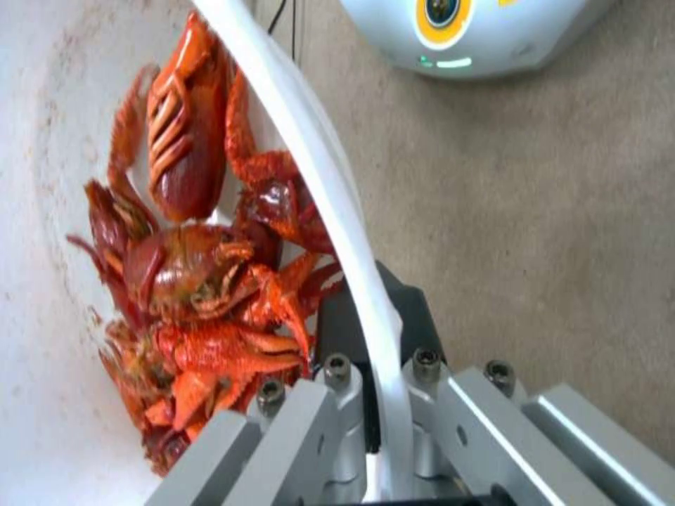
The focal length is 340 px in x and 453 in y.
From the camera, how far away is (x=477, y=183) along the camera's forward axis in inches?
30.30

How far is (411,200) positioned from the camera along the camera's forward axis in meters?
0.859

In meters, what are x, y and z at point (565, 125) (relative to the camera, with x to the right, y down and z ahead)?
(0.442, -0.185, 0.663)

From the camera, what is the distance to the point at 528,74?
680 millimetres

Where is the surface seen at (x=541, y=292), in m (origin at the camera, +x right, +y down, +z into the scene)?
(0.438, 0.064, 0.735)

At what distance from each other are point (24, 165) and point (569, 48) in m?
0.800

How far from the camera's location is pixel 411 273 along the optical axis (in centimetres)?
89.1

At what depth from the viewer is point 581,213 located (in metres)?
0.672

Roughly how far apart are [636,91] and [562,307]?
0.325m

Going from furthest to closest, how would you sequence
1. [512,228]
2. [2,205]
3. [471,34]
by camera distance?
[512,228]
[471,34]
[2,205]

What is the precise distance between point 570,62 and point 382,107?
392mm

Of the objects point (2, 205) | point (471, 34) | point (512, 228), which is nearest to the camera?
point (2, 205)

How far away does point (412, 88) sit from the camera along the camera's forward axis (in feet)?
2.656

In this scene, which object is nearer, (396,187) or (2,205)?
(2,205)

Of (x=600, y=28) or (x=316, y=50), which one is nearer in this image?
(x=600, y=28)

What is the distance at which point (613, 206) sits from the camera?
0.643 metres

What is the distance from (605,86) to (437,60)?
1.015ft

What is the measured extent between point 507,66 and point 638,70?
233 millimetres

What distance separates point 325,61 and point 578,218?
2.164 feet

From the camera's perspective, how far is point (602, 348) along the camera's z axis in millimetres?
685

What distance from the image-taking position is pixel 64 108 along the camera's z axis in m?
0.174

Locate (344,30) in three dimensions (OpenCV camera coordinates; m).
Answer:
(0.016, -0.428, 0.880)
